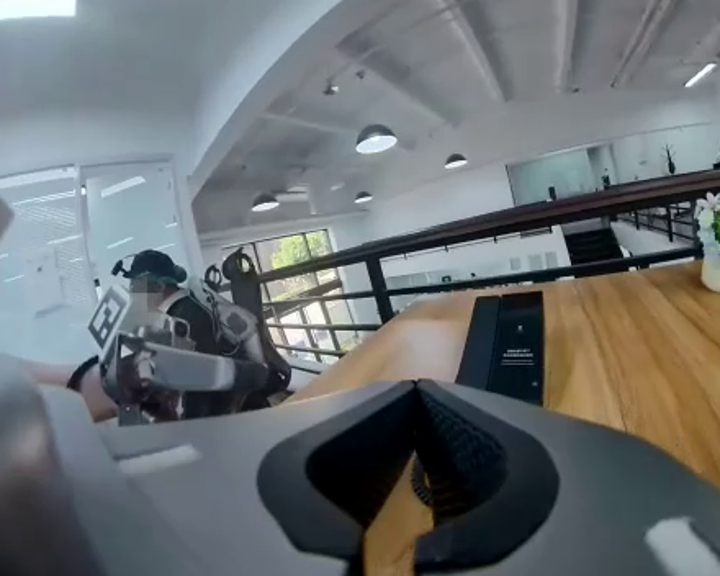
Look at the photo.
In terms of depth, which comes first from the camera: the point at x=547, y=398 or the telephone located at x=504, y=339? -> The closer one is the point at x=547, y=398.
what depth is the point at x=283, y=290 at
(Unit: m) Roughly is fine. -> I'd say 6.52 meters.
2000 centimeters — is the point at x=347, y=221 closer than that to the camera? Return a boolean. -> True
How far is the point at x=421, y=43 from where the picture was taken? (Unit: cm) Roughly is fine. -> Maybe 231 centimeters.
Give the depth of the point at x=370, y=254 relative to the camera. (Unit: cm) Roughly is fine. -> 110 centimeters or so.
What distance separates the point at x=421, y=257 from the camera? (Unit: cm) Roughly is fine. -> That's 638 centimeters.
